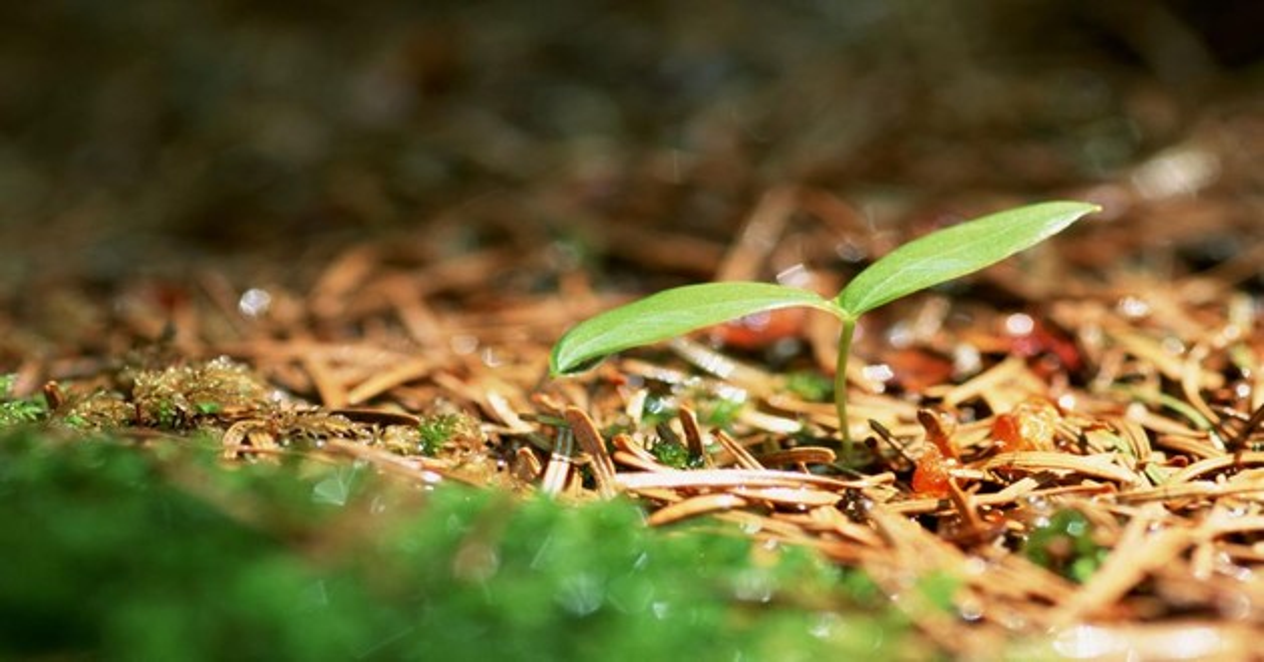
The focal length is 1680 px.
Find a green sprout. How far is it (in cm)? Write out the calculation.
Position in the image: (843, 305)
Opposite edges: (550, 358), (1096, 209)
Size in pixels = sqrt((1096 - 550)^2 + (358 - 209)^2) = 566 px
Real size: about 4.3 cm
Distance from the camera = focal length * real size / size in pixels = 1680 * 4.3 / 566 = 12.8 cm
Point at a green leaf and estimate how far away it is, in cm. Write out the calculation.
Position in the image: (673, 317)
Opposite edges: (554, 348), (829, 301)
Size in pixels = sqrt((829 - 554)^2 + (348 - 301)^2) = 279 px
Real size: about 2.1 cm
Distance from the camera = focal length * real size / size in pixels = 1680 * 2.1 / 279 = 12.6 cm
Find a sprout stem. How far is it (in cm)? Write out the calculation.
Position in the image: (843, 382)
Opposite edges: (843, 456), (847, 315)
Size in pixels = sqrt((847 - 843)^2 + (456 - 315)^2) = 141 px
Real size: about 1.1 cm
Distance from the camera = focal length * real size / size in pixels = 1680 * 1.1 / 141 = 13.1 cm
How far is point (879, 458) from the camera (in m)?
0.14
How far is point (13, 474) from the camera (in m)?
0.11
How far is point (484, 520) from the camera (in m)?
0.11
